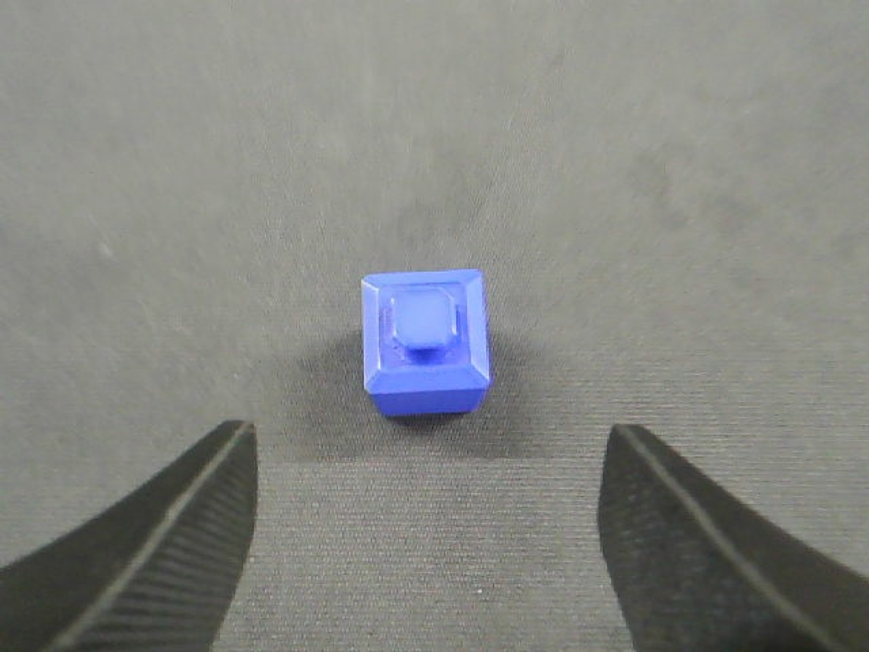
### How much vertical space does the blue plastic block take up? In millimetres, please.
86 millimetres

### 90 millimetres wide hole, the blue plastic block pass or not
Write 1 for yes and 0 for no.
1

